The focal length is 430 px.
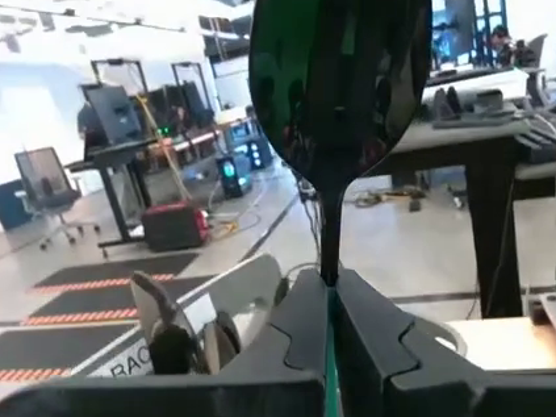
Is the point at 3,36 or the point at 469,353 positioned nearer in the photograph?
the point at 469,353

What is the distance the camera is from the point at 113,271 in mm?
3457

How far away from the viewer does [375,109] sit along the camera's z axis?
91 mm

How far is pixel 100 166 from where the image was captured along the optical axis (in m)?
3.715

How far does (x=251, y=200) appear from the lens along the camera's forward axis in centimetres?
458.2

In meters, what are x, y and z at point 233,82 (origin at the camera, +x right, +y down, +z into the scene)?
(-0.538, -1.533, 5.230)

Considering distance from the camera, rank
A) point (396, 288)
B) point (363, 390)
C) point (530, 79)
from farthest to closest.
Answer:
point (396, 288), point (530, 79), point (363, 390)

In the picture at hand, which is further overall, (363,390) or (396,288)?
(396,288)

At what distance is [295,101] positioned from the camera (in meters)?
0.092

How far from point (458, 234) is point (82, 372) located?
2796mm

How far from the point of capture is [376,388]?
0.220 ft

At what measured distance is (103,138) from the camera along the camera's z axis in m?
3.730

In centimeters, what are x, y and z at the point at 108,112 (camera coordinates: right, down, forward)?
(-146.2, -82.8, 374.5)

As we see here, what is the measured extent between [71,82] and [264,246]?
349.8cm

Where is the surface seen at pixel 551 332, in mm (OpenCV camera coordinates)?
(260, 118, 389)

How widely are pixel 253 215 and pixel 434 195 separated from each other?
1.641 metres

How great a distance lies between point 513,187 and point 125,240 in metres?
3.729

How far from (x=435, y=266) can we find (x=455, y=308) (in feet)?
1.423

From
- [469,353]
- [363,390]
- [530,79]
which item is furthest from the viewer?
[530,79]

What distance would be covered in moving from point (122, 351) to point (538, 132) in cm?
81.1

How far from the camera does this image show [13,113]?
497.2cm

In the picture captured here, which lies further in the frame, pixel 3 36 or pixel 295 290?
pixel 3 36

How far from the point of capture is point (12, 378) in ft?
7.380
